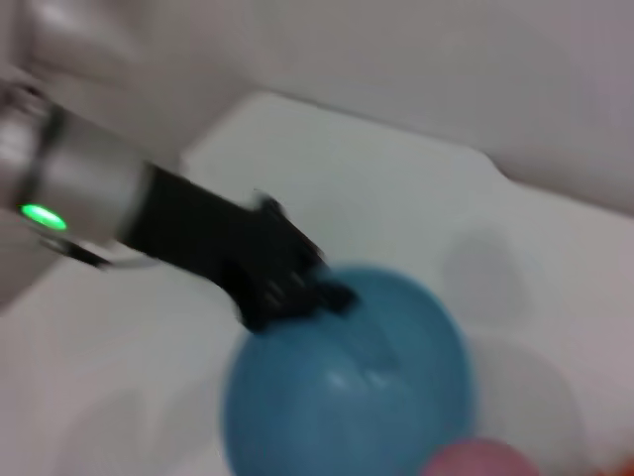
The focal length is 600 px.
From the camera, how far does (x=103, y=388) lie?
0.583 m

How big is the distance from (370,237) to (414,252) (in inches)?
2.08

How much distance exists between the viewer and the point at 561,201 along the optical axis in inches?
20.39

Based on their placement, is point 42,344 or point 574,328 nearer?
point 574,328

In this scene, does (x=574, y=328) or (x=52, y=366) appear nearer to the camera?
(x=574, y=328)

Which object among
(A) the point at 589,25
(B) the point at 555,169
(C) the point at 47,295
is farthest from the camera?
(C) the point at 47,295

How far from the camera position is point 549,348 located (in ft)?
1.415

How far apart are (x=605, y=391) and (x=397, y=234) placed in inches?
9.20

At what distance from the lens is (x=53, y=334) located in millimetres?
673

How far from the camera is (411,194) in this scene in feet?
1.977

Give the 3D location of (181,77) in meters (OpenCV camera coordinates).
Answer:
(-0.226, -0.257, 0.961)

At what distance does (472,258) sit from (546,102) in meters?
0.139

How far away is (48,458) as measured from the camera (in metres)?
0.547

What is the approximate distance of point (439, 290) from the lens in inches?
19.90

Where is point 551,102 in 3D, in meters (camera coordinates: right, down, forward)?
(0.178, -0.107, 0.473)

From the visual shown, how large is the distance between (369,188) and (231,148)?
249 mm

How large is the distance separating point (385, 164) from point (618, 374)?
0.330m

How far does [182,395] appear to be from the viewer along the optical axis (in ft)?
1.758

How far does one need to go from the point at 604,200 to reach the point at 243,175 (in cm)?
41.3

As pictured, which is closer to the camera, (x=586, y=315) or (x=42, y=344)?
(x=586, y=315)

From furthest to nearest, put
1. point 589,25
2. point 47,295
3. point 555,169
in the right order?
point 47,295 → point 555,169 → point 589,25

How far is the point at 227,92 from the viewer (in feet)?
3.011

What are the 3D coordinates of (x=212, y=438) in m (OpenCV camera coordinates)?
(-0.090, 0.162, 0.491)
